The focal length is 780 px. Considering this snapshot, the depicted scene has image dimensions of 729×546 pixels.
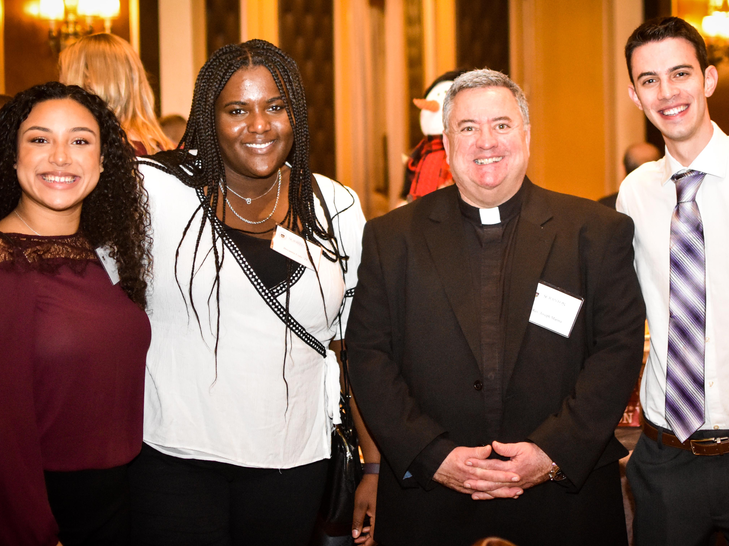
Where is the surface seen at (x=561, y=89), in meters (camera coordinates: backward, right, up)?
(-8.57, 2.19, 2.03)

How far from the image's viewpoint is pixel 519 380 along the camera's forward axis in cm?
189

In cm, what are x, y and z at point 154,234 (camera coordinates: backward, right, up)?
(-197, -53, 10)

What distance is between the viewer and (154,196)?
1987 mm

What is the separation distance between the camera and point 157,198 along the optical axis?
1985 millimetres

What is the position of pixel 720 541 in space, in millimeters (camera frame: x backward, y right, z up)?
(-2570, 1192, -900)

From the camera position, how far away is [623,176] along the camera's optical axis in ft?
27.0

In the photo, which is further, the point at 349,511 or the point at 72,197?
the point at 349,511

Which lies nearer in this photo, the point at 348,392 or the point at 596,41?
the point at 348,392

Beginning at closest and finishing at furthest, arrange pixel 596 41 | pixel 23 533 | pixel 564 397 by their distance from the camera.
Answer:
pixel 23 533 → pixel 564 397 → pixel 596 41

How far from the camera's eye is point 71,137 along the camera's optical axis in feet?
6.03

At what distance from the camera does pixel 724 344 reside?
6.17 ft

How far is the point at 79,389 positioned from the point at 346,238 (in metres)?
0.79

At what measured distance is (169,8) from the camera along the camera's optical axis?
676 centimetres

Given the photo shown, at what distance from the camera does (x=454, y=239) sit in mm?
2009

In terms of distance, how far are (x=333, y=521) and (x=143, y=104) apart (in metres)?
1.66

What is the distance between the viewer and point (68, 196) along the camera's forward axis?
5.92 feet

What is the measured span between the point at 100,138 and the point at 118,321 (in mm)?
474

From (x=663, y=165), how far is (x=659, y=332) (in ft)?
1.46

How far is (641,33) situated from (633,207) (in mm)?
453

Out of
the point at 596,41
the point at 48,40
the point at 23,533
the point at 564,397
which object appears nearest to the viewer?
the point at 23,533

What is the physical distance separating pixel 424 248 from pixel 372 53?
20.0 feet

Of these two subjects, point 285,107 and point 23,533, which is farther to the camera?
point 285,107
